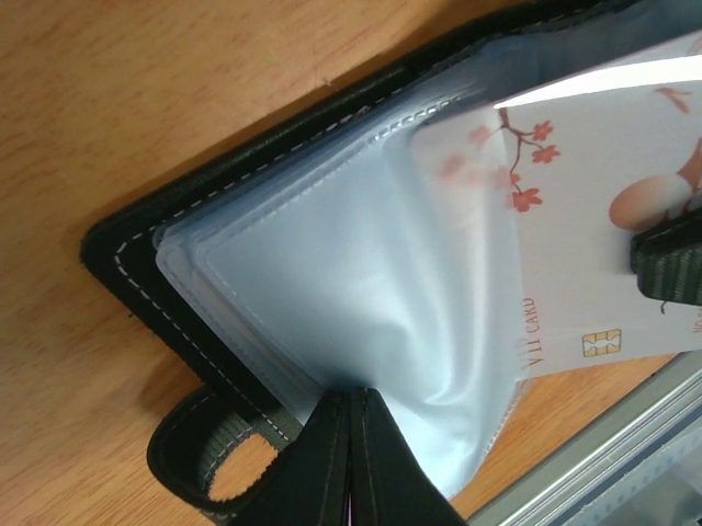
Camera distance of the surface at (602, 319)? No need to be exact.
=> About 4 inches
Does the surface at (403, 398) lie beyond 9 inches of the camera? Reply YES or NO.
=> NO
The surface at (550, 104): less than 6 inches from camera? Reply YES or NO.
=> YES
Distance of the surface at (150, 364) from the lens? No need to be exact.
=> About 3 inches
What's the camera depth reading for the surface at (448, 356)? No need to be exact.
=> About 4 inches
The surface at (279, 319) is how far from the surface at (550, 104)? No need to be exact.
=> About 2 inches
